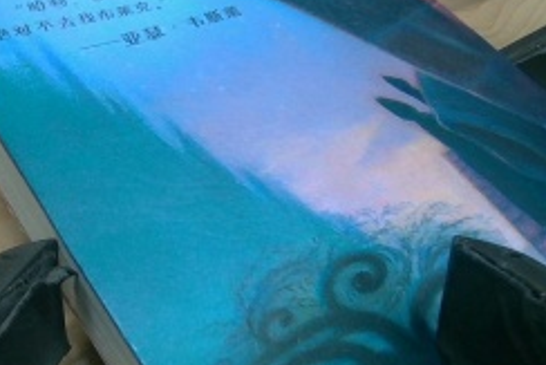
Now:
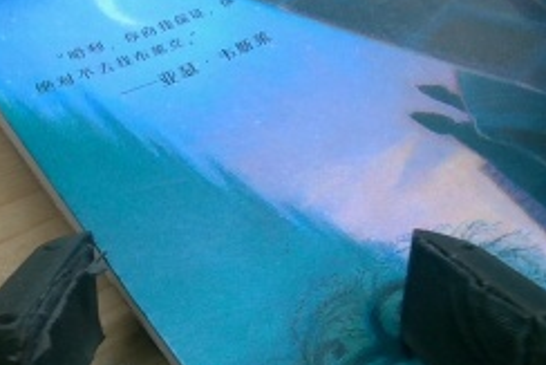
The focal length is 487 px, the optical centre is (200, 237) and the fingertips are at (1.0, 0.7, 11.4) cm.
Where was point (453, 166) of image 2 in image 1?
[416, 149]
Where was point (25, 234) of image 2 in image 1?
out of view
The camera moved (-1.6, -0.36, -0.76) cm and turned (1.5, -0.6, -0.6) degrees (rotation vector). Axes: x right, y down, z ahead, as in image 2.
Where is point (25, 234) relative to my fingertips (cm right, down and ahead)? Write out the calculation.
Match in image 1: out of view, so can't triangulate
Estimated depth ~ 13.7 cm
Right of the camera = (x - centre x) * depth / focal length = (25 - 200) * 13.7 / 487 = -4.9 cm
Down from the camera = (y - centre y) * depth / focal length = (234 - 237) * 13.7 / 487 = -0.1 cm
From the fingertips = (right, down, depth) - fingertips = (-4.9, -0.1, 13.7) - (1.0, 0.7, 11.4) = (-5.9, -0.8, 2.3) cm
Between the fingers? no
